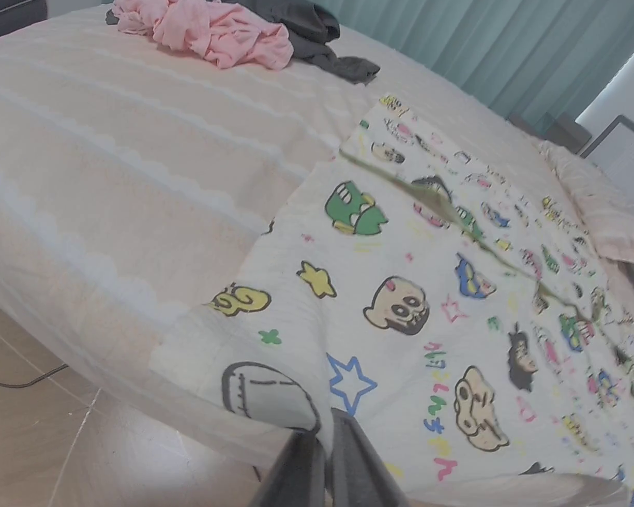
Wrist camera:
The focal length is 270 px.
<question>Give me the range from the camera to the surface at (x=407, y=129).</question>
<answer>Looks like 34.1 cm.</answer>
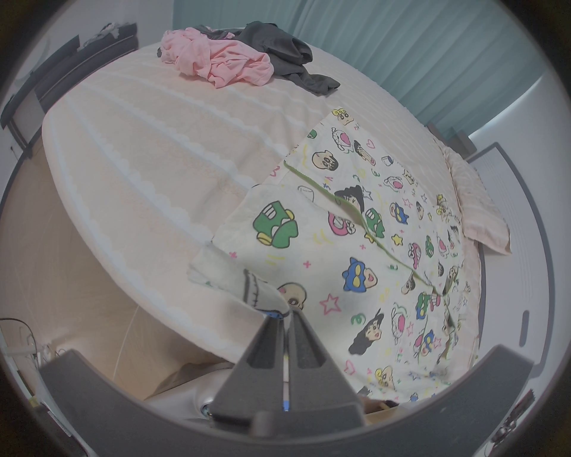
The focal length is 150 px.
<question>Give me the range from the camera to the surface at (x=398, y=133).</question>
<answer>Looks like 39.9 cm.</answer>
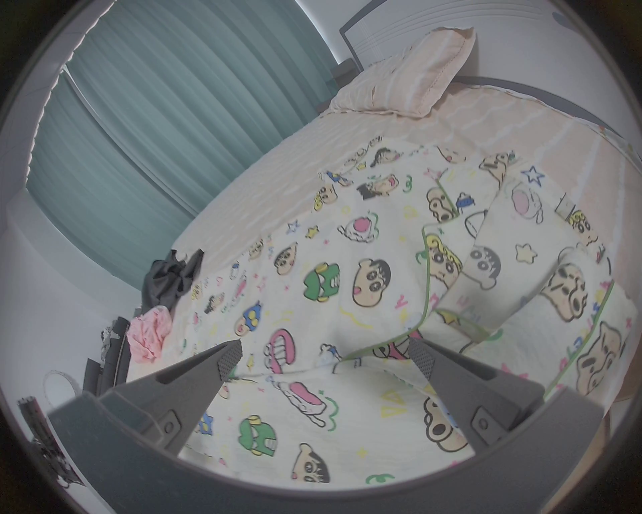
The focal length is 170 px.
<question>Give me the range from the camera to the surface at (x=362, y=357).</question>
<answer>Looks like 12.0 cm.</answer>
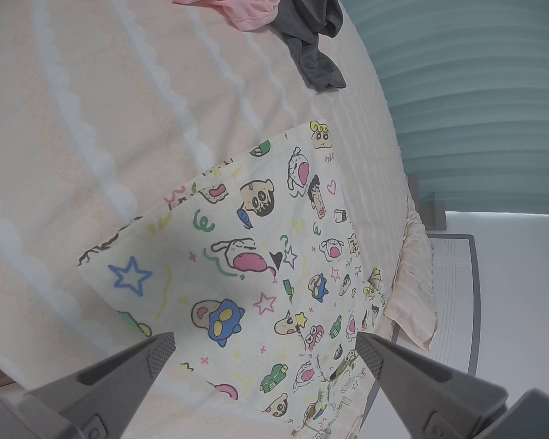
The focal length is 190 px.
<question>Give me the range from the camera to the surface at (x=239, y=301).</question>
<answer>Looks like 16.3 cm.</answer>
